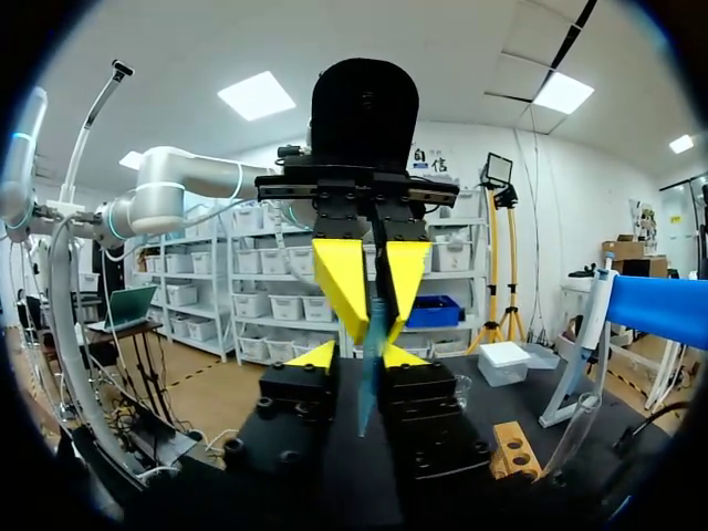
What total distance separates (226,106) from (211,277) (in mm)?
1795

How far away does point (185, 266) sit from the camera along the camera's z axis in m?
2.387

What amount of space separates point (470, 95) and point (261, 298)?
9.494 ft

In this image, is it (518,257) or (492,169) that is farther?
(518,257)

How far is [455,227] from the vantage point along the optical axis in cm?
193.0

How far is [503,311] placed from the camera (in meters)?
2.056

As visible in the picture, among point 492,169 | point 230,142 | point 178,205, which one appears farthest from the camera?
point 230,142

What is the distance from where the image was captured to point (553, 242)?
78.59 inches

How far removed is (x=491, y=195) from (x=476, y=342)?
1156 millimetres

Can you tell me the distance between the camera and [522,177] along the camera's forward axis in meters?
2.066

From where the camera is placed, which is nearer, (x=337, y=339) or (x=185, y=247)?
(x=337, y=339)

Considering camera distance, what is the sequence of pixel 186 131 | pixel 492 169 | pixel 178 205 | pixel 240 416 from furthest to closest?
pixel 186 131 > pixel 492 169 > pixel 240 416 > pixel 178 205

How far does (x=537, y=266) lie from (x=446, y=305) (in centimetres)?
123.5

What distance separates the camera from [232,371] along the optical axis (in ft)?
6.198

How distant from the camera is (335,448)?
28.5 cm

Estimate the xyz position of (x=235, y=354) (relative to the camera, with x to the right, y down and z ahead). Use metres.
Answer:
(-1.446, 1.116, 2.296)

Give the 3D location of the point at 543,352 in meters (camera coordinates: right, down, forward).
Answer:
(0.515, 0.259, 0.458)

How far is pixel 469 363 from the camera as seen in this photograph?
56.6 cm

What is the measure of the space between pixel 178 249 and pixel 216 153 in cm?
153.1

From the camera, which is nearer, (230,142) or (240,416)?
(240,416)

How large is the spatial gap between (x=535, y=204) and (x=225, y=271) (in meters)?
3.645

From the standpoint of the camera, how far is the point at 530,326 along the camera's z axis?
199.5cm

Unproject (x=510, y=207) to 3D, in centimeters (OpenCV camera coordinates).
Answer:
(131.8, -44.9, 168.3)
